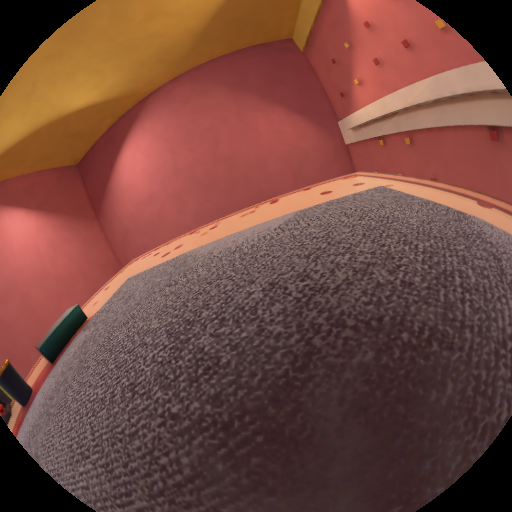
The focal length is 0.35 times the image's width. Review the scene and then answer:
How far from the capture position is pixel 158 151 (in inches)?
83.37

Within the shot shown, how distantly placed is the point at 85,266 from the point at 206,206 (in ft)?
7.887

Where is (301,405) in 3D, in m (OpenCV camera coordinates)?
(0.024, 0.079, 0.071)

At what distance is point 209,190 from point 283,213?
2.121m

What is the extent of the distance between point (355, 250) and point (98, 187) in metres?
3.914

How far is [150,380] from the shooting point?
0.374 feet

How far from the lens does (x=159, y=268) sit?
0.424m

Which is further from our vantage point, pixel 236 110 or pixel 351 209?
pixel 236 110

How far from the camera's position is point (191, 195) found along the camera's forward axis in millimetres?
2423

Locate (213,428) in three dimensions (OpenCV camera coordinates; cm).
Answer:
(-2.5, 10.1, 7.0)

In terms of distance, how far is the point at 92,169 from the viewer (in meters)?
2.141

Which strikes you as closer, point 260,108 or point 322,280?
point 322,280

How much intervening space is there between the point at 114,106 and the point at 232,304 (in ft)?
10.920

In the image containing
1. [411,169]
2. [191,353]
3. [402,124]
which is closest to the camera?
[191,353]

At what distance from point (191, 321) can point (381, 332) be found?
173 millimetres

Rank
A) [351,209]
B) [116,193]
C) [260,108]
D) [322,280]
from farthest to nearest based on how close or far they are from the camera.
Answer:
[116,193], [260,108], [351,209], [322,280]

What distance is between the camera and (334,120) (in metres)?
1.869

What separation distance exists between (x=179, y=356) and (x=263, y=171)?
2461mm

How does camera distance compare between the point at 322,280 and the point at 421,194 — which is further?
the point at 421,194

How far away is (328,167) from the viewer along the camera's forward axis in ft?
7.168

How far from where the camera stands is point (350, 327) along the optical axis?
0.103 meters

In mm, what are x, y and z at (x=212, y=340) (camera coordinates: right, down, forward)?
(-37, 73, 142)

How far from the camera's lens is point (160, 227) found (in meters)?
2.643
